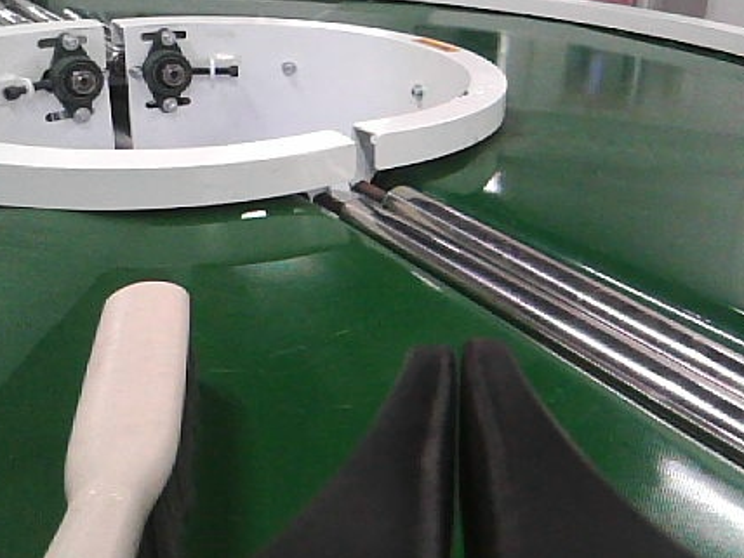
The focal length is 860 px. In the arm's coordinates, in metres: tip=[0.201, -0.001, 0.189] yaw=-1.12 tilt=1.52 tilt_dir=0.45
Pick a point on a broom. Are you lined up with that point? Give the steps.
Broom: at (127, 449)
Where the gripper would land, going straight down: below the picture
Gap right in the picture ≈ -0.096 m
Gap up in the picture ≈ 0.133 m
Picture right, in the arm's axes = (cos(yaw), sin(yaw)) = (cos(-1.12), sin(-1.12)) = (0.436, -0.900)
Picture up, in the arm's axes = (-sin(yaw), cos(yaw)) = (0.900, 0.436)
Move = gap right × picture right + gap up × picture up = -0.096 × (0.436, -0.900) + 0.133 × (0.900, 0.436) = (0.078, 0.144) m
Goal = tip + move = (0.201, -0.001) + (0.078, 0.144) = (0.279, 0.143) m
Distance to move = √(0.078² + 0.144²) = 0.164 m
Lined up (within 0.02 m)? 0.164 ≥ 0.02, so no
